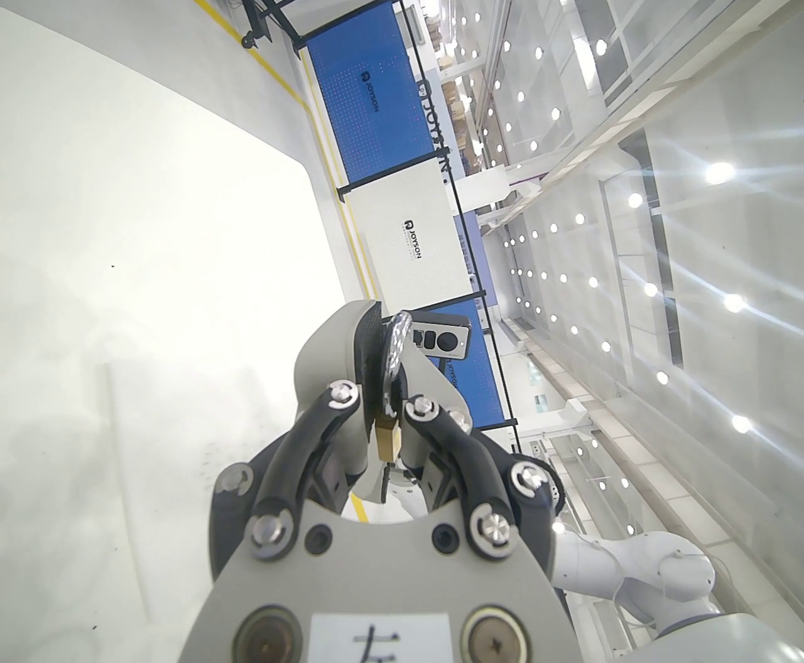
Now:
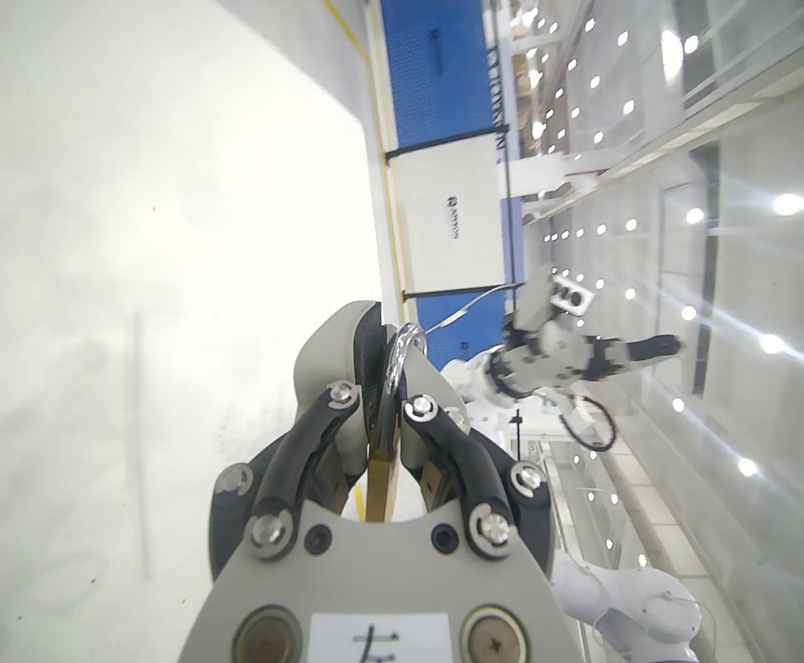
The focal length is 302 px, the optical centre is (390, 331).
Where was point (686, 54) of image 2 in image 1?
[598, 57]
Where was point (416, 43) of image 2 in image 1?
[350, 87]
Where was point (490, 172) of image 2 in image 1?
[439, 193]
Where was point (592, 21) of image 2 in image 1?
[507, 43]
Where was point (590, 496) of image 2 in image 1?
[601, 485]
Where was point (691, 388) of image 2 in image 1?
[671, 359]
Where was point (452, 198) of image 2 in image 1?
[408, 222]
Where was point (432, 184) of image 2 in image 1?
[388, 211]
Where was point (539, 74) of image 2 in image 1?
[469, 97]
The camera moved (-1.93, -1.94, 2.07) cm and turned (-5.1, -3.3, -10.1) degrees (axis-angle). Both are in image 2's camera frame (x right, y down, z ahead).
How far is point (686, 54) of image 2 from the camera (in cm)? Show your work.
Match in image 1: (598, 57)
Lens distortion: too large to triangulate
Depth by eye ≈ 346.0 cm
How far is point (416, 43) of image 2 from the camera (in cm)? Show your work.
Match in image 1: (350, 87)
Lens distortion: too large to triangulate
Depth by eye ≈ 256.7 cm
